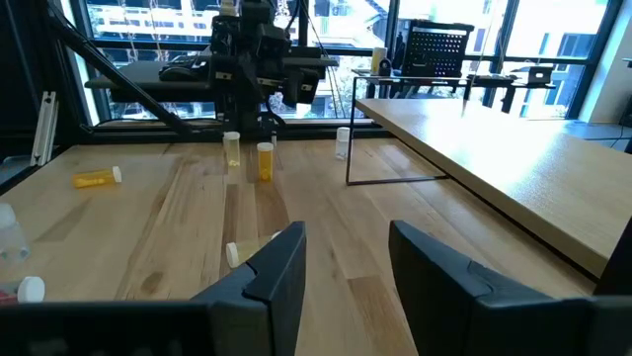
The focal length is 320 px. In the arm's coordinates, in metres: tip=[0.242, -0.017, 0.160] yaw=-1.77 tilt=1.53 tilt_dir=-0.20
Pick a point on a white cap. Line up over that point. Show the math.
White cap: at (32, 290)
Going straight down, the gripper lands: below the image
Gap right in the image ~ -0.262 m
Gap up in the image ~ 0.126 m
Image right, in the arm's axes = (cos(yaw), sin(yaw)) = (cos(-1.77), sin(-1.77)) = (-0.198, -0.980)
Image up, in the arm's axes = (-sin(yaw), cos(yaw)) = (0.980, -0.198)
Move = gap right * image right + gap up * image up = -0.262 * (-0.198, -0.980) + 0.126 * (0.980, -0.198) = (0.175, 0.232) m
Target = tip + move = (0.242, -0.017) + (0.175, 0.232) = (0.417, 0.215) m
Length of the move = sqrt(0.175**2 + 0.232**2) = 0.291 m
Lined up to begin with (within 0.02 m)? 0.291 >= 0.02, so no
